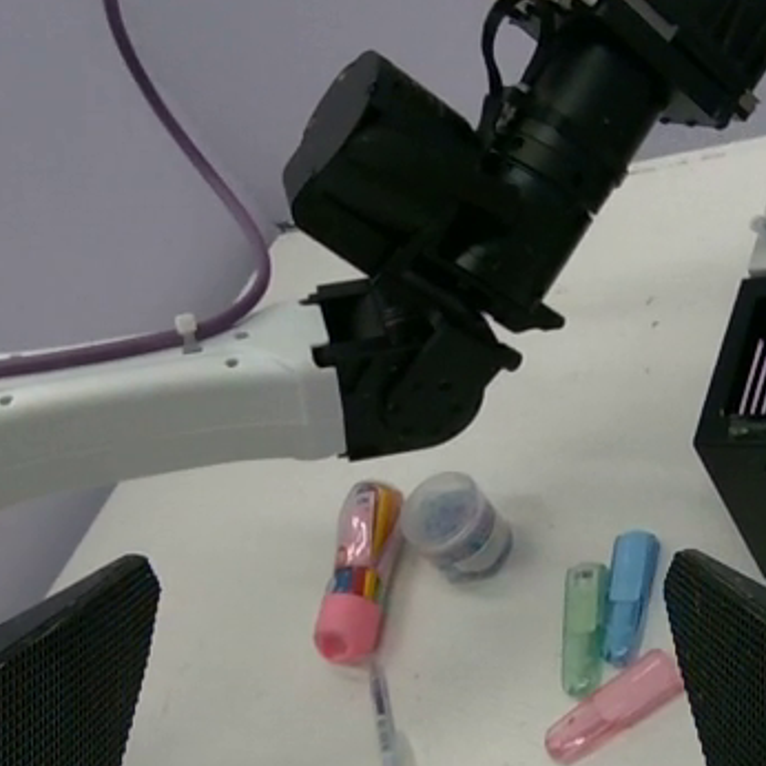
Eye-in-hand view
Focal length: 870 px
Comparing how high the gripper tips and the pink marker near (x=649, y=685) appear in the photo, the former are higher.
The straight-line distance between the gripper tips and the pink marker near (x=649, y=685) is 36.1 cm.
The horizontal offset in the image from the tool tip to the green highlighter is 10.2 cm to the right.
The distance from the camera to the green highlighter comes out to 52.7 cm.
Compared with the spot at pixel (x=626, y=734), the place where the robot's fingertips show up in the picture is higher.
